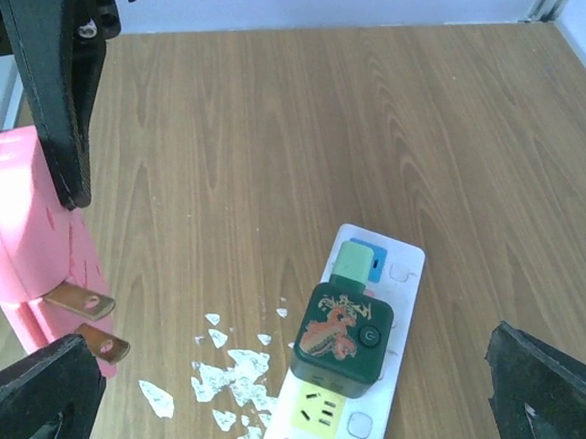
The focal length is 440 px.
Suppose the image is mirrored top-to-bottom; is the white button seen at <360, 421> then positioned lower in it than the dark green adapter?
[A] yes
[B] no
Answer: [B]
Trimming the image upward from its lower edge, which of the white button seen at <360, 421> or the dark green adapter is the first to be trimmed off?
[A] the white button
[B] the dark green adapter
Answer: [A]
